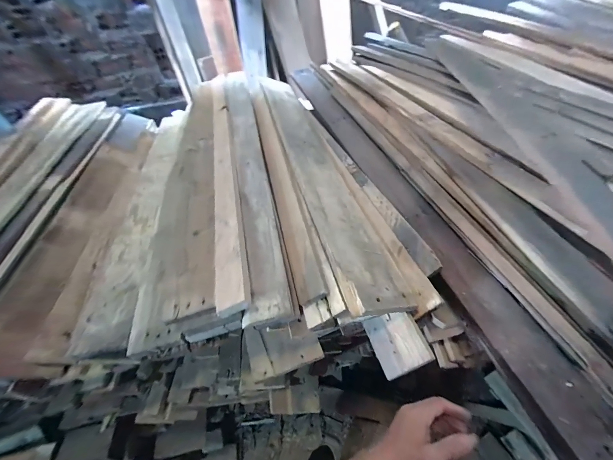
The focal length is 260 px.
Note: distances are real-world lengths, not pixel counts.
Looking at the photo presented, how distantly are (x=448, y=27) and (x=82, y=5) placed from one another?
5.927 ft

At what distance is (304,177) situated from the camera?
28.30 inches

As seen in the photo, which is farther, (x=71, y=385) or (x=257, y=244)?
(x=71, y=385)

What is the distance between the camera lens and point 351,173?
832 mm

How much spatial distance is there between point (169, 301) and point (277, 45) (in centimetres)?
169.2

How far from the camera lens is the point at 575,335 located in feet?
1.456

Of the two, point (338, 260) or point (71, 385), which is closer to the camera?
point (338, 260)

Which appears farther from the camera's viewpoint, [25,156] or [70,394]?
[25,156]

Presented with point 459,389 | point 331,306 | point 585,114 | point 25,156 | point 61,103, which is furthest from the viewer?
point 459,389

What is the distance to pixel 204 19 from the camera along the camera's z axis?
1.319 metres

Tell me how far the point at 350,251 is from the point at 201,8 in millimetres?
1476

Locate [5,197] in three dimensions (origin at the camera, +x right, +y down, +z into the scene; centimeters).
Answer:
(-81.2, -8.8, 70.7)

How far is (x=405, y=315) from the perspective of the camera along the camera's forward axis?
1.655ft

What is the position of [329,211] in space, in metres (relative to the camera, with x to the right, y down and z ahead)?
(0.054, -0.043, 0.625)

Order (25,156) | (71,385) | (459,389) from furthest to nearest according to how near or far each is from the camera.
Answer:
1. (459,389)
2. (25,156)
3. (71,385)

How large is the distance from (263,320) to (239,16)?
164.6 centimetres

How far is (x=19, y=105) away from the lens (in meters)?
1.404

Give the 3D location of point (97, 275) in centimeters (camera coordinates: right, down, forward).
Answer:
(-47.1, 10.3, 59.2)

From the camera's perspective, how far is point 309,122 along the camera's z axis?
102.6 cm

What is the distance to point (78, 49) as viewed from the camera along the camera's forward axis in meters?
1.480

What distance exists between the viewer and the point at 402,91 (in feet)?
3.376

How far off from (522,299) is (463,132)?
530mm

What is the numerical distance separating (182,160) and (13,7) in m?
1.693
